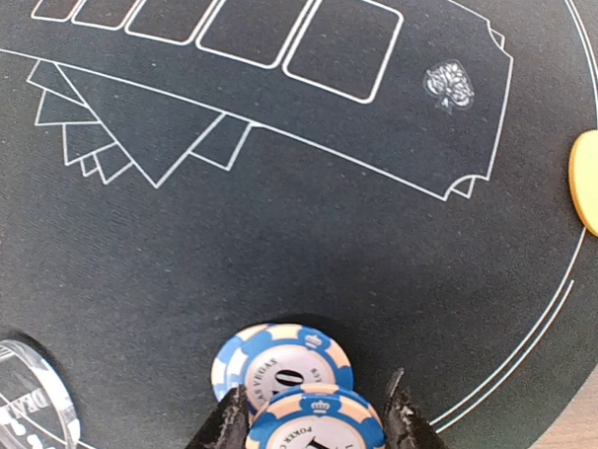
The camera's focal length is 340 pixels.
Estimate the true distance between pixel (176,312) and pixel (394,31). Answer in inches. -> Close to 5.1 inches.
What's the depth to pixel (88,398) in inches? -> 4.0 inches or so.
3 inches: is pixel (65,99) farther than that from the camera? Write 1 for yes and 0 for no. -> 1
